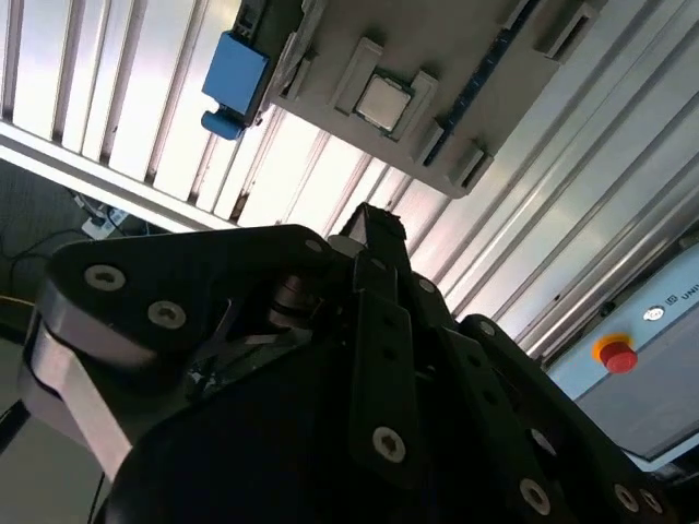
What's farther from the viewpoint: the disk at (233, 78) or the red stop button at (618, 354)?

red stop button

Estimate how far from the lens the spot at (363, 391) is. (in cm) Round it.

7

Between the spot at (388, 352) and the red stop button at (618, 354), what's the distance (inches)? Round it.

16

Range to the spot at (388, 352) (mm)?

84

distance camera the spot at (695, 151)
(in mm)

350

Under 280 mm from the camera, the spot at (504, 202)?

no

